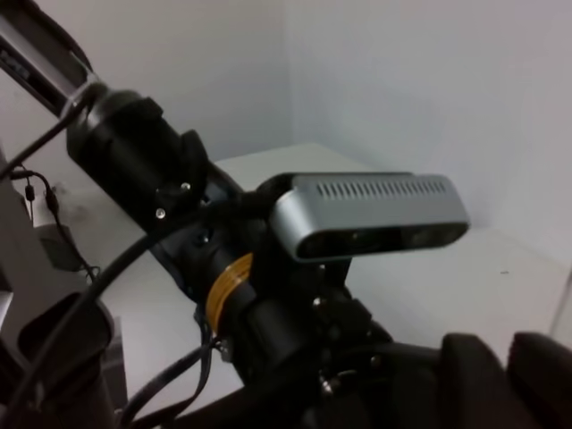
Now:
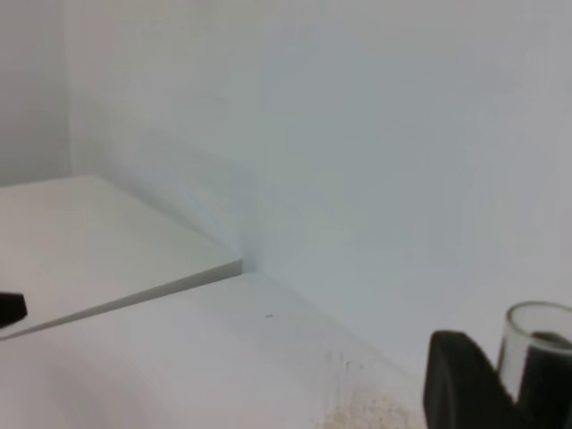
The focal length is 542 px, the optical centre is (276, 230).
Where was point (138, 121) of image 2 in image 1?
[335, 76]
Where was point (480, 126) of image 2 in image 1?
out of view
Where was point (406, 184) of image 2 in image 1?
out of view
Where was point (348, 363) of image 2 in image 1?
out of view
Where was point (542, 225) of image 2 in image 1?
out of view
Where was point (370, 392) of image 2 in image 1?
out of view
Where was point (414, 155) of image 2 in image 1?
out of view
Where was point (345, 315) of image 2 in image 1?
out of view
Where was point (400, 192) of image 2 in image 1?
out of view
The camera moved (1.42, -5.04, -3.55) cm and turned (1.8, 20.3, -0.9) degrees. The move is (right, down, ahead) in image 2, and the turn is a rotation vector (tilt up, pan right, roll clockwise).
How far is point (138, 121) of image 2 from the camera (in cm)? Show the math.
Same point in image 1: (335, 76)
Lens distortion: small
With the camera's turn undone = (335, 76) rotated by (-1.8, -20.3, 0.9) degrees = (143, 90)
Disparity in y = 90 - 121 = -31 px
Pixels from centre = 90 - 230 = -140 px
Depth = (focal length · move down - pixels from centre · move ahead) / disparity = (542 · (-5.04) - (-140) · (-3.55)) / (-31) = (-2731.68 - 497) / (-31) = -3228.68 / (-31) = 104.2 cm
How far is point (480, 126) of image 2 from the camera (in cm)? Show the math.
Same point in image 1: out of view, so can't triangulate
Estimated depth ≈ 54.3 cm
